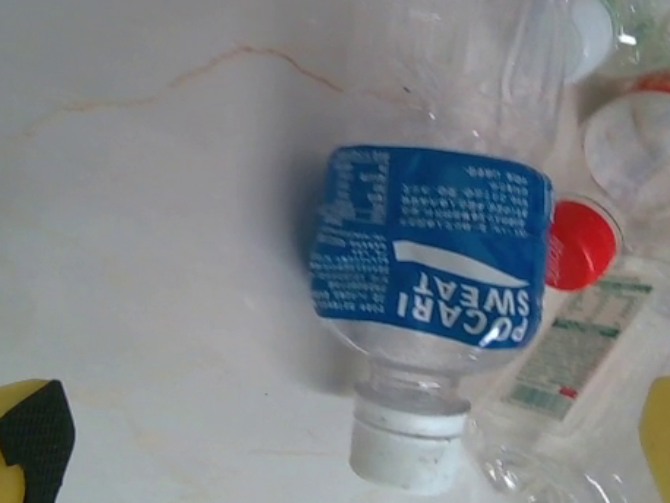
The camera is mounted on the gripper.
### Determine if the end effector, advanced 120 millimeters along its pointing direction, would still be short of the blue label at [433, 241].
no

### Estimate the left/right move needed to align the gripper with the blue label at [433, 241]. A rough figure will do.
19 millimeters to the right

